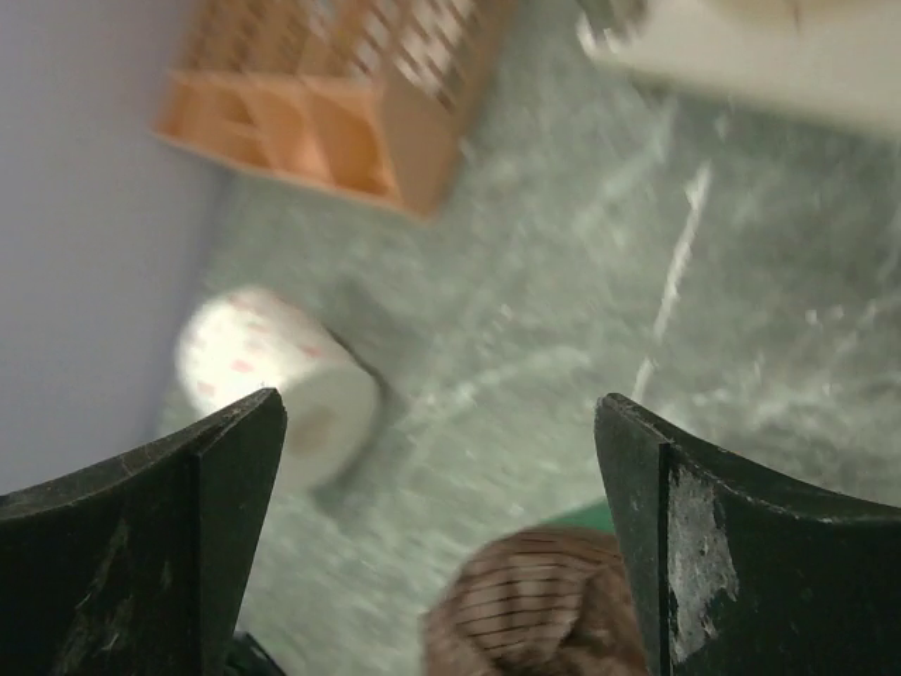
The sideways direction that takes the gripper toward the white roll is left.
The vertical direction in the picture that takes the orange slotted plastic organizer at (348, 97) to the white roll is down.
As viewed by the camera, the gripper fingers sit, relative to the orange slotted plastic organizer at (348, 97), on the right.
